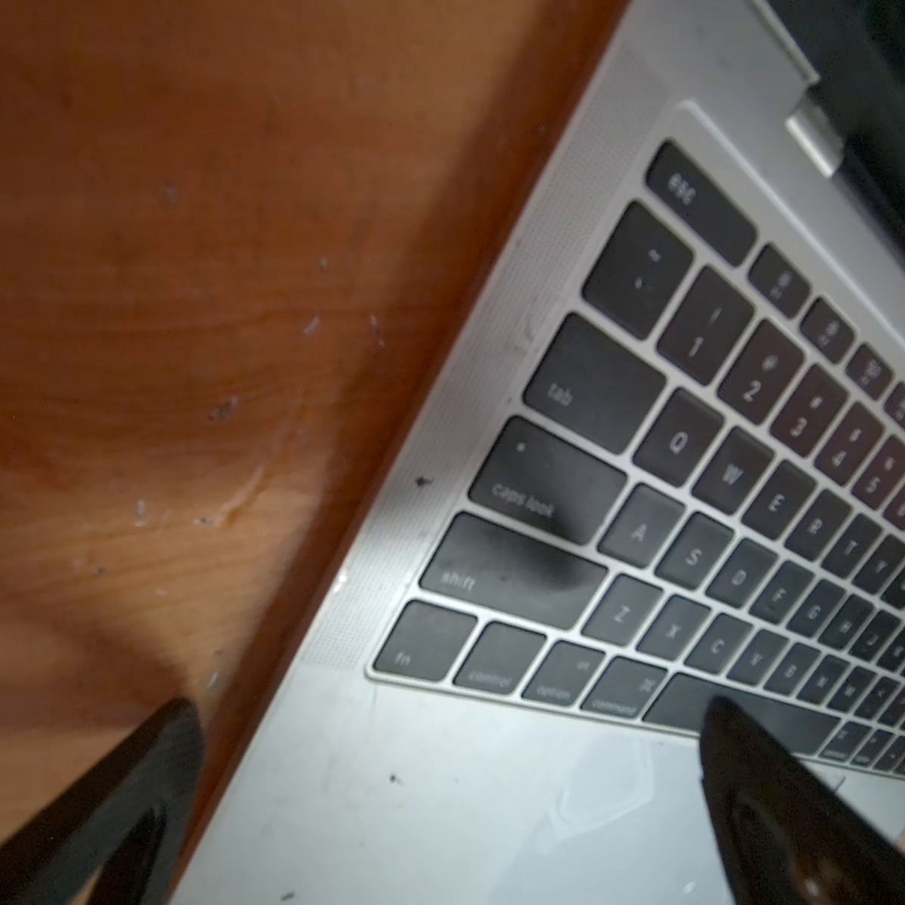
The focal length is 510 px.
The left/right displacement of the slim silver-grey laptop relative to the tool tip is 2.5 inches right.
Along the tool axis, the slim silver-grey laptop sits beyond the tool tip by 1.4 inches.
Measured in the wrist cam image, the slim silver-grey laptop's vertical distance from the end effector's aim line is 1.1 inches up.
